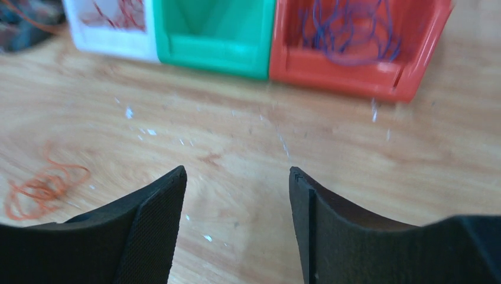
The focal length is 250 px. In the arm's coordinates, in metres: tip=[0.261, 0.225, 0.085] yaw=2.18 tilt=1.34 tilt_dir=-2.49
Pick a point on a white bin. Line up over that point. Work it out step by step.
White bin: pixel (107, 41)
Where the gripper would land: (257, 203)
Gap right in the picture ≈ -0.162 m
Gap up in the picture ≈ 0.178 m
Picture right, in the arm's axes = (cos(yaw), sin(yaw)) = (cos(2.18), sin(2.18)) = (-0.572, 0.820)
Picture up, in the arm's axes = (-sin(yaw), cos(yaw)) = (-0.820, -0.572)
Move = gap right × picture right + gap up × picture up = -0.162 × (-0.572, 0.820) + 0.178 × (-0.820, -0.572) = (-0.053, -0.235) m
Goal = tip + move = (0.261, 0.225) + (-0.053, -0.235) = (0.208, -0.010) m
Distance to move = √((-0.053)² + (-0.235)²) = 0.241 m
Lined up already (within 0.02 m)? 0.241 ≥ 0.02, so no
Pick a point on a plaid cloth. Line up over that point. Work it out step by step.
Plaid cloth: pixel (21, 35)
Where the gripper would land: (257, 203)
Gap right in the picture ≈ -0.332 m
Gap up in the picture ≈ 0.245 m
Picture right, in the arm's axes = (cos(yaw), sin(yaw)) = (cos(2.18), sin(2.18)) = (-0.572, 0.820)
Picture up, in the arm's axes = (-sin(yaw), cos(yaw)) = (-0.820, -0.572)
Move = gap right × picture right + gap up × picture up = -0.332 × (-0.572, 0.820) + 0.245 × (-0.820, -0.572) = (-0.011, -0.412) m
Goal = tip + move = (0.261, 0.225) + (-0.011, -0.412) = (0.250, -0.187) m
Distance to move = √((-0.011)² + (-0.412)²) = 0.412 m
Lined up already (within 0.02 m)? 0.412 ≥ 0.02, so no
